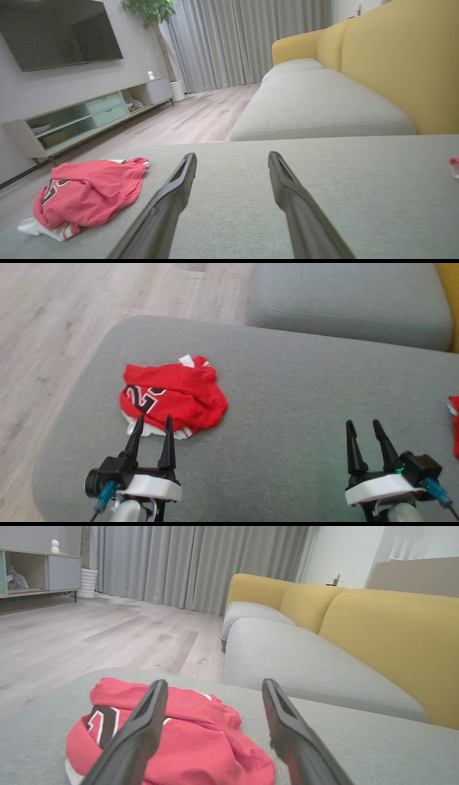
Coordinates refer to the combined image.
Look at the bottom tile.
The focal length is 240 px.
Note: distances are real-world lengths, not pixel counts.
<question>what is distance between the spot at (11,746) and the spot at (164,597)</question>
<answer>12.2 ft</answer>
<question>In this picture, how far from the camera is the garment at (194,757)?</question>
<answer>0.7 ft</answer>
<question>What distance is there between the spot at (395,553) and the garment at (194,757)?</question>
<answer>6.8 ft</answer>
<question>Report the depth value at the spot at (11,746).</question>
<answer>0.8 ft</answer>
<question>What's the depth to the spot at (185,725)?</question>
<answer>0.8 ft</answer>
